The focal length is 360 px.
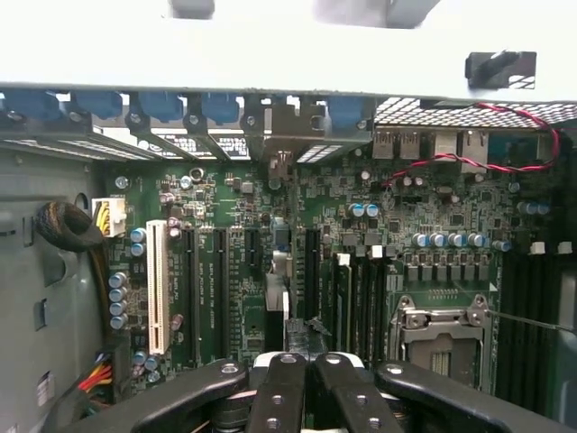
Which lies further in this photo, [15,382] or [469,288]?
[469,288]

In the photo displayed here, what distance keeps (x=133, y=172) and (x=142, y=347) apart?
11.7 cm

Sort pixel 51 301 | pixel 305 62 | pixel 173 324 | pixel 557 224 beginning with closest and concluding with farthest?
pixel 305 62
pixel 51 301
pixel 173 324
pixel 557 224

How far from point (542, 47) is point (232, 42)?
0.267ft

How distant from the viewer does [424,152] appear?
231 millimetres

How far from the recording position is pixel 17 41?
0.082 metres

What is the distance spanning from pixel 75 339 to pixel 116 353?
0.083 feet

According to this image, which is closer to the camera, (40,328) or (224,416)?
(224,416)

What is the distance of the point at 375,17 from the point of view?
0.827 ft

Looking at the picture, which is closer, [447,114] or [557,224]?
[447,114]

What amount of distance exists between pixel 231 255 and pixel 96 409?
0.389 feet

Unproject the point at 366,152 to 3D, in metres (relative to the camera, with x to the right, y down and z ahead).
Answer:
(0.052, -0.045, 0.236)

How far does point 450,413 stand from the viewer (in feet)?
0.273

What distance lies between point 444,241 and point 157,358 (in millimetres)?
213

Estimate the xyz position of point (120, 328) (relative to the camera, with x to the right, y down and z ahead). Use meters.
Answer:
(-0.111, 0.072, 0.235)

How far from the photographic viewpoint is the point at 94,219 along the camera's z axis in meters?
0.201

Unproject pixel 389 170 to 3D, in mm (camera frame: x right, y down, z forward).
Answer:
(69, -34, 243)

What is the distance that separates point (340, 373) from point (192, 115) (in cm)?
9.7

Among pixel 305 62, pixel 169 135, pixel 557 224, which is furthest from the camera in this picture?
pixel 557 224

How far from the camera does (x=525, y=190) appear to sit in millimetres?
252

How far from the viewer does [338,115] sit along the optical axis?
0.396 ft

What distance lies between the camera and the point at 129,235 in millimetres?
233

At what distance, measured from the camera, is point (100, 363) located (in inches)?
8.30
